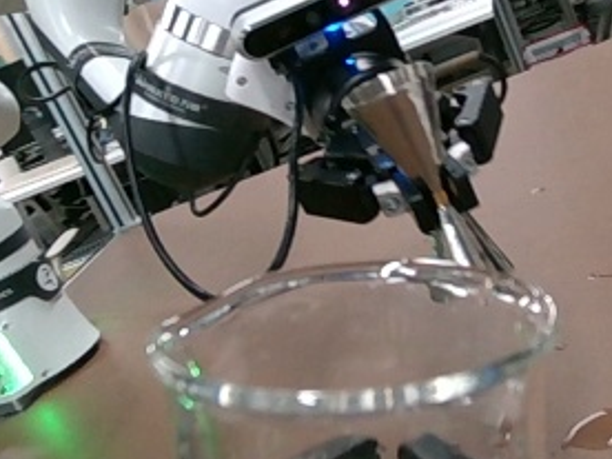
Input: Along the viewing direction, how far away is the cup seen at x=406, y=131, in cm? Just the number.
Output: 45.1
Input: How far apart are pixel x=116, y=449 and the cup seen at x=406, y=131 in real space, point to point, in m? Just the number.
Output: 0.611
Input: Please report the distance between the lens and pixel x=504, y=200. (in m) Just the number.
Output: 1.064
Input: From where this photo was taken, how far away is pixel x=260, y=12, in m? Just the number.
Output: 0.480
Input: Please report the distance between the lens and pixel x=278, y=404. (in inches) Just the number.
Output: 4.2
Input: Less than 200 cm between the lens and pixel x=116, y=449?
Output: Yes
